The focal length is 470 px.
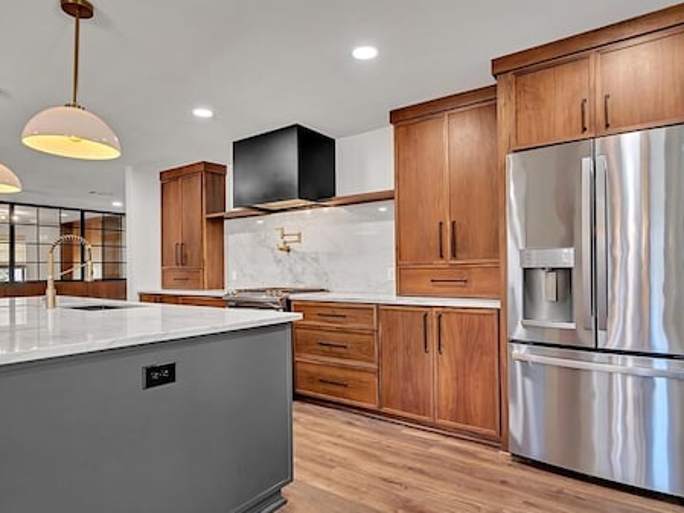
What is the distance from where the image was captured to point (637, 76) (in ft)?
8.04

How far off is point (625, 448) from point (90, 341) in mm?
2417

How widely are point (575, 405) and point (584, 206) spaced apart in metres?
1.03

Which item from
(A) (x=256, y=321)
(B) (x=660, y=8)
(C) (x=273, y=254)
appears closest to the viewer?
(A) (x=256, y=321)

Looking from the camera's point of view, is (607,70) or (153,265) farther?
(153,265)

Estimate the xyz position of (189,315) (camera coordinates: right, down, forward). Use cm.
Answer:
(-71, 28, 212)

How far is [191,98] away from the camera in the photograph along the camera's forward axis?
3.41 metres

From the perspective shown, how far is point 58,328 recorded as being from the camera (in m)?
1.69

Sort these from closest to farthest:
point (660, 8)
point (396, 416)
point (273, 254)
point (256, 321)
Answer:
1. point (256, 321)
2. point (660, 8)
3. point (396, 416)
4. point (273, 254)

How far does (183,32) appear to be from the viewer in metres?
2.47

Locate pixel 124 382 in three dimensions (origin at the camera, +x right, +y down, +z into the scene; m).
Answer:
(-0.74, 0.43, 1.52)

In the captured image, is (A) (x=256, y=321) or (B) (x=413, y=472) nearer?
(A) (x=256, y=321)

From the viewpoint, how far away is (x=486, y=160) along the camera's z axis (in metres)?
3.27

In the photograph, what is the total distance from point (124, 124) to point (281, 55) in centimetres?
187

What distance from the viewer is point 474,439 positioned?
2.98 m

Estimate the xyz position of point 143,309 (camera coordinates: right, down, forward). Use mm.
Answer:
(-1067, 288, 2446)

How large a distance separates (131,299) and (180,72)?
3.52m

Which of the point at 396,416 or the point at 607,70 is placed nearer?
the point at 607,70

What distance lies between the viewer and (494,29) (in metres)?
2.55

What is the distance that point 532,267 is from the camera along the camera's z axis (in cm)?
261

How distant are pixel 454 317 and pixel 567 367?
755 mm

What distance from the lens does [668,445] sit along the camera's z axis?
2.20 metres

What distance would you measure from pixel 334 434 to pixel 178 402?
162cm
